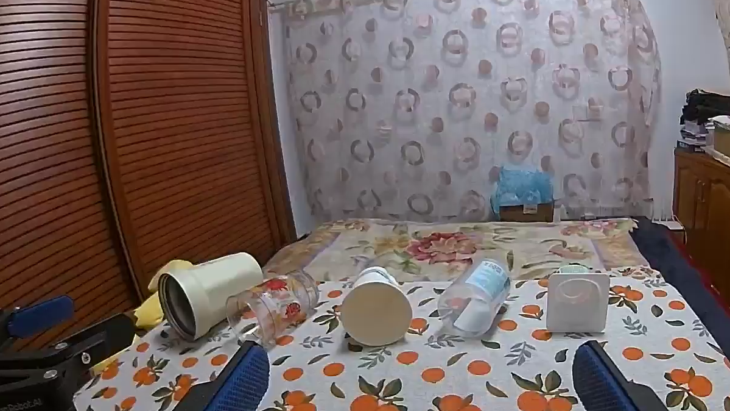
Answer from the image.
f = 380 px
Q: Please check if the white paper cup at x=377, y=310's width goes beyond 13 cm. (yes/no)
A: No.
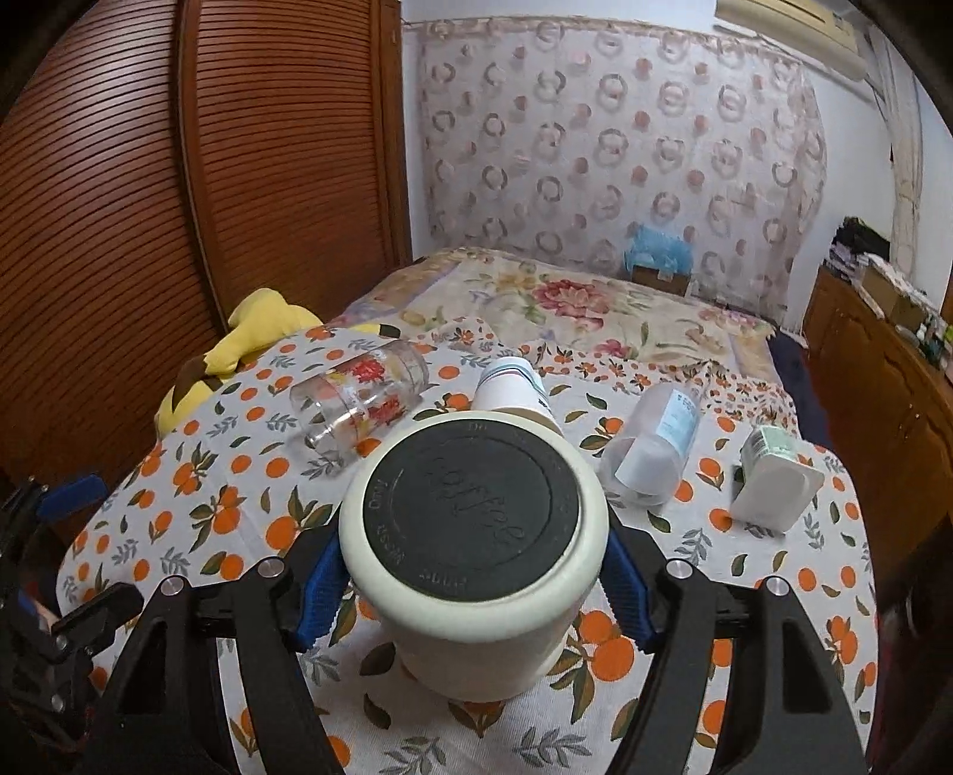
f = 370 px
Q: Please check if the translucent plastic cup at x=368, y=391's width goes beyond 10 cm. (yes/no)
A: No.
